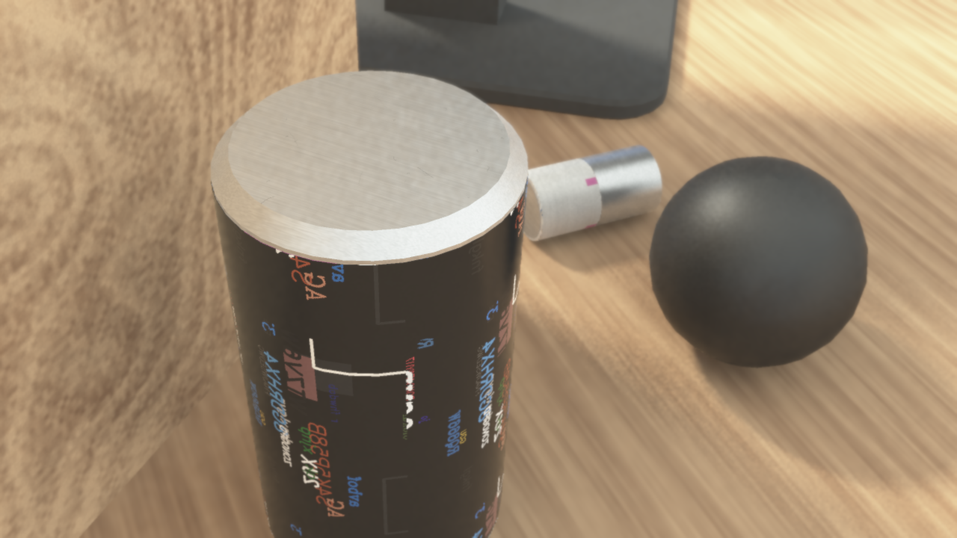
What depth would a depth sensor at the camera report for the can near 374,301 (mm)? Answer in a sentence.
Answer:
I'd say 199 mm.
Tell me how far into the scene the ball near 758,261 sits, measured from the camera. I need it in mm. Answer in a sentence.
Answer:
Its depth is about 295 mm.
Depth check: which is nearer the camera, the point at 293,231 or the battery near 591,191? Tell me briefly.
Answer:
Should be the point at 293,231.
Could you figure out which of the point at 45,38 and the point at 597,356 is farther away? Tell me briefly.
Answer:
Farther: the point at 597,356
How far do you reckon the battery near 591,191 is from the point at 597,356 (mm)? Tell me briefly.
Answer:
roughly 65 mm
